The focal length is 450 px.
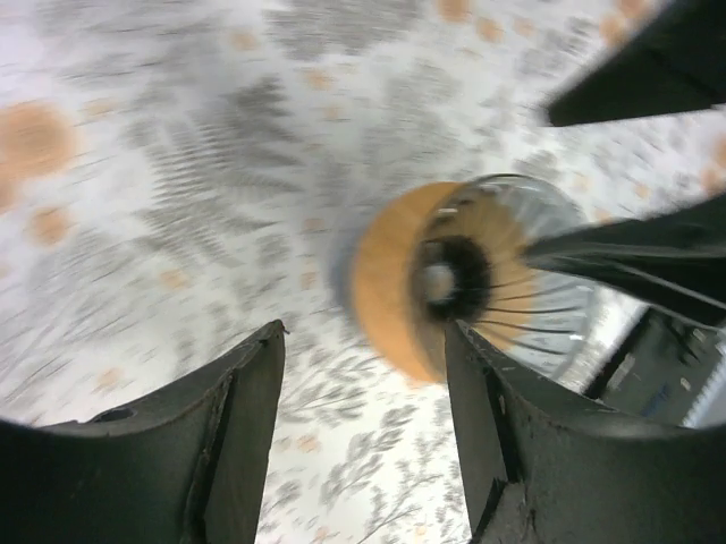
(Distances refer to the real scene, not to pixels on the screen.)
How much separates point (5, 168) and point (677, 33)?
0.36 meters

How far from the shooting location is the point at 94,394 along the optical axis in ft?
0.98

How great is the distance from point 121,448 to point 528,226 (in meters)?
0.24

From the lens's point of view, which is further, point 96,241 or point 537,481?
point 96,241

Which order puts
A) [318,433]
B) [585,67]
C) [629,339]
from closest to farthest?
[318,433]
[585,67]
[629,339]

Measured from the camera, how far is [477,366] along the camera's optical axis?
0.343 ft

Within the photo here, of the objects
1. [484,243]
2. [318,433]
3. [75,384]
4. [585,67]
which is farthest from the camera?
[585,67]

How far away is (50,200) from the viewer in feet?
0.94

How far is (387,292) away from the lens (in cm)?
24.5

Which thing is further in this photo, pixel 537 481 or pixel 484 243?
pixel 484 243

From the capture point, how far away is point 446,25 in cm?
37.3

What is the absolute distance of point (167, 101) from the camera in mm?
305

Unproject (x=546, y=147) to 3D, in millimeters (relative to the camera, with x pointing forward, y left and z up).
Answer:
(412, -164, 117)

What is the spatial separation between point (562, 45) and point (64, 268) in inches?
17.84

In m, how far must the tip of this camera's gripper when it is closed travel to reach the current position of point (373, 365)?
0.22

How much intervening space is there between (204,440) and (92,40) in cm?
32.0

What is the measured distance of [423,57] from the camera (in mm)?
368

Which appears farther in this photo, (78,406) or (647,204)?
(647,204)

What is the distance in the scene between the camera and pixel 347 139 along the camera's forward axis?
0.35 metres

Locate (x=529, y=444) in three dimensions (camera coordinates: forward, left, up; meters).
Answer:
(0.072, -0.026, -0.028)

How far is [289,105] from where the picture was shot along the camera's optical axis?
13.12 inches

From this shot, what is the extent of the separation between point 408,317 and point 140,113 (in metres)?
0.23

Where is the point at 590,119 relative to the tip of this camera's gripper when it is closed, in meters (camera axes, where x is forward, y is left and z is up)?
(0.061, -0.107, 0.093)

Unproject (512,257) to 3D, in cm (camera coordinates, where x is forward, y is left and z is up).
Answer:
(26.6, -8.5, 0.9)

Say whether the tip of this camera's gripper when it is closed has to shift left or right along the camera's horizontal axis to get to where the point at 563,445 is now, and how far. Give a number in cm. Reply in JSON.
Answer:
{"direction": "right", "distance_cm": 2.8}

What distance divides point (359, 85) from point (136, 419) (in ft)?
1.08

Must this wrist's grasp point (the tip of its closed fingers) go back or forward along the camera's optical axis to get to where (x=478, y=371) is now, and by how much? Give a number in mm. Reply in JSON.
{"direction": "back", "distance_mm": 46}
